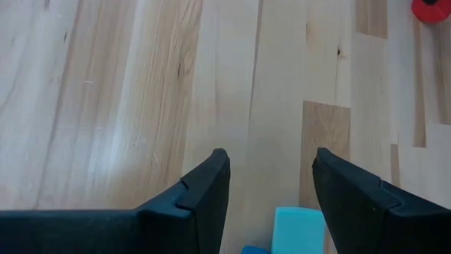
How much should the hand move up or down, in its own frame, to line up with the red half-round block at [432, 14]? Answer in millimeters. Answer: Up: 69 mm.
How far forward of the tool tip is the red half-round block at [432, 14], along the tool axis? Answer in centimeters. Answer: 17.0 cm.
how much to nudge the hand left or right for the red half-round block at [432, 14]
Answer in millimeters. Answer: Right: 173 mm.
